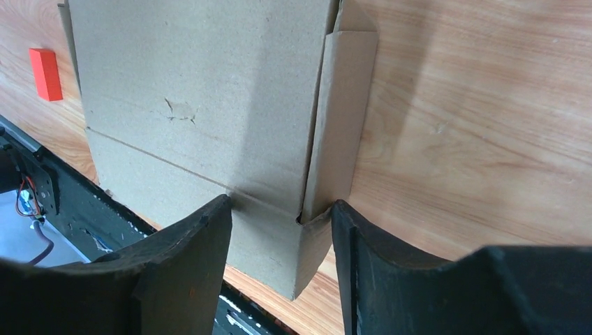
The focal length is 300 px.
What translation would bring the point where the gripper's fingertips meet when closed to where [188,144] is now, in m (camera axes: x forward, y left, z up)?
(0.004, 0.048, 0.029)

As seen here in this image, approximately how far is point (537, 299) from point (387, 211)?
14.0 centimetres

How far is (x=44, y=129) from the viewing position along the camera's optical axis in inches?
14.78

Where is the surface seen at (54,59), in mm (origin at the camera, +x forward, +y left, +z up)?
(308, 248, 110)

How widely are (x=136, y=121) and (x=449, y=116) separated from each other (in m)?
0.17

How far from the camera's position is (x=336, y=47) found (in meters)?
0.10

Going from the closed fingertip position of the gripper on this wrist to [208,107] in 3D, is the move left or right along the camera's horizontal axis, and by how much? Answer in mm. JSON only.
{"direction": "left", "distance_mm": 33}

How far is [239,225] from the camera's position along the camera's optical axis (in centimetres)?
15.0

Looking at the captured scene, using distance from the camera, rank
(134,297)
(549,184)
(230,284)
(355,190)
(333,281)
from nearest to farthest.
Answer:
1. (134,297)
2. (549,184)
3. (355,190)
4. (333,281)
5. (230,284)

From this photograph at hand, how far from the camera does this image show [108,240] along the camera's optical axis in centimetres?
36.8

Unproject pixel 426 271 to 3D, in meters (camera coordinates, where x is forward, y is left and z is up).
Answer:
(0.043, -0.019, -0.015)

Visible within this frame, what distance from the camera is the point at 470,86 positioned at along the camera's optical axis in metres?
0.13

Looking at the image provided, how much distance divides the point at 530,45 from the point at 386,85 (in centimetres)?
5.8

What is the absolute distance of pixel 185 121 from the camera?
5.88 inches

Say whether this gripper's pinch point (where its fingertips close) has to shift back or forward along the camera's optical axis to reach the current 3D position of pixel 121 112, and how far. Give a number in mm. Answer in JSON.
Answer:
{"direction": "forward", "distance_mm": 27}

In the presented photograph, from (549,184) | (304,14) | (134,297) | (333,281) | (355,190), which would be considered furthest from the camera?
(333,281)

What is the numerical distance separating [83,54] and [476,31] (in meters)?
0.21

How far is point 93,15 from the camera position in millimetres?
166

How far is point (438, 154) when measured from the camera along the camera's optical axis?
0.15 meters

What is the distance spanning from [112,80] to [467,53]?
0.18 m

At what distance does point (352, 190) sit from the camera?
17.5 cm

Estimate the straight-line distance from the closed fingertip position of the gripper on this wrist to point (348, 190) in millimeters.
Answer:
43

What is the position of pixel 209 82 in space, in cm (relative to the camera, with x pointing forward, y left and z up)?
(13.4, 3.7, 3.7)

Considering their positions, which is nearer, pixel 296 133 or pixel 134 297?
pixel 134 297

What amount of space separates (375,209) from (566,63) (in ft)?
0.34

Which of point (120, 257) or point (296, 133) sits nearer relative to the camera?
point (120, 257)

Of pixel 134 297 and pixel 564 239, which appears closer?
pixel 134 297
